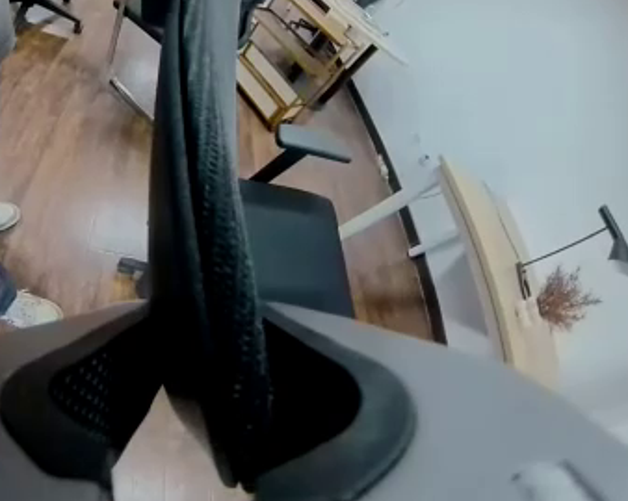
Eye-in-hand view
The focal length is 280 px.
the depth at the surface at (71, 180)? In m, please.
roughly 0.72 m
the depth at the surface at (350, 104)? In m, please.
roughly 2.53 m
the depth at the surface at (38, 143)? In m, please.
roughly 0.64 m
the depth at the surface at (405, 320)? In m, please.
roughly 1.88 m
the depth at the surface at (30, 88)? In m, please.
roughly 0.62 m
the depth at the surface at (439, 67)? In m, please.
roughly 1.99 m
